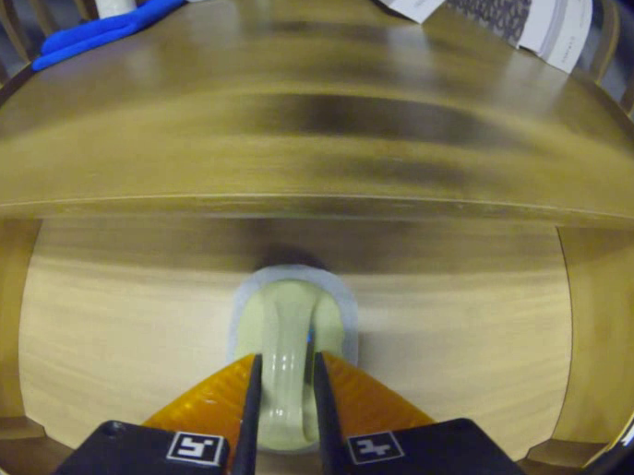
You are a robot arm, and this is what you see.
From the camera, how far is the spot at pixel x=186, y=232?
A) 0.414 m B) 0.087 m C) 0.190 m
C
How far off is the spot at pixel x=502, y=392 from whoever took this picture?
A) 0.147 m B) 0.068 m
A
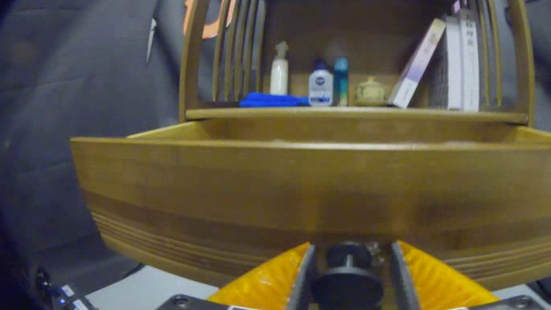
From the camera, how far is the teal bottle seen at x=340, y=79?
A) 0.283 m B) 0.609 m
B
How far off is the blue cloth seen at x=271, y=100 from whoever took this picture?
A) 0.560 m B) 1.129 m
A
